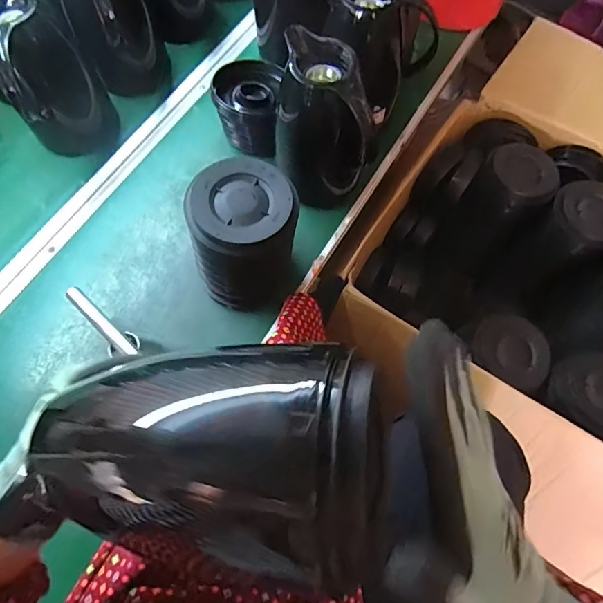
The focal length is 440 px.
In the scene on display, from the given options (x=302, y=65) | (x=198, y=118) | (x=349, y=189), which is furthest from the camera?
(x=198, y=118)

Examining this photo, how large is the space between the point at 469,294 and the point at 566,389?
260 mm

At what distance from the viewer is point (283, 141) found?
0.587 metres

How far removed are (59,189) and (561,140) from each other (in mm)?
849

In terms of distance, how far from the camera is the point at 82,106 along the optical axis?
69.0 centimetres

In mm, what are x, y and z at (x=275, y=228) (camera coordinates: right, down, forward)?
(-28, -78, 468)

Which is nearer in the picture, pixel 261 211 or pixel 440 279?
pixel 261 211

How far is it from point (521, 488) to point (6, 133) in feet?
2.891

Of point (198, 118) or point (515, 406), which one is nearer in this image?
point (515, 406)

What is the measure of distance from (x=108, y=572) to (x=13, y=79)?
576 millimetres

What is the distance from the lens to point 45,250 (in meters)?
0.629

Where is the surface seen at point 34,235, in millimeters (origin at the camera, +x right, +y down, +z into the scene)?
(-393, -97, 646)

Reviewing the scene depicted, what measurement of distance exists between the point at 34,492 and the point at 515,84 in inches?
35.67

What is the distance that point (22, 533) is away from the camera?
25.8cm

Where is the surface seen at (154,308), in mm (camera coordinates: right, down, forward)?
(-202, 9, 604)

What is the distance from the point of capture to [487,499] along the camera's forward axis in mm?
227

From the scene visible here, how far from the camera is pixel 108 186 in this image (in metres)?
0.672

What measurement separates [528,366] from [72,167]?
0.765 meters

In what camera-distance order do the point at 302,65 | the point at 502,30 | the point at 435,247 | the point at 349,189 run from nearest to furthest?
the point at 302,65
the point at 349,189
the point at 435,247
the point at 502,30

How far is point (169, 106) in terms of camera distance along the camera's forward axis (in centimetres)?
73.1

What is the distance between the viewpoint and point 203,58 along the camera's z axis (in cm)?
77.1

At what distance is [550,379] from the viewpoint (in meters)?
0.661
